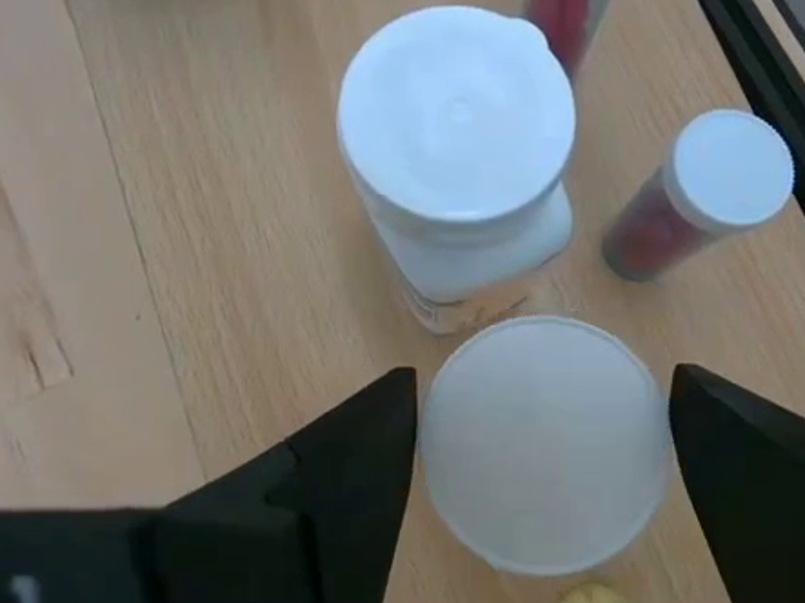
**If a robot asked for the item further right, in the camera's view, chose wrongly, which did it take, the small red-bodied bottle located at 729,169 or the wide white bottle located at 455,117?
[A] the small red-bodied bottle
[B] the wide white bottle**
B

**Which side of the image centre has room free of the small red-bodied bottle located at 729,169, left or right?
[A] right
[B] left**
B

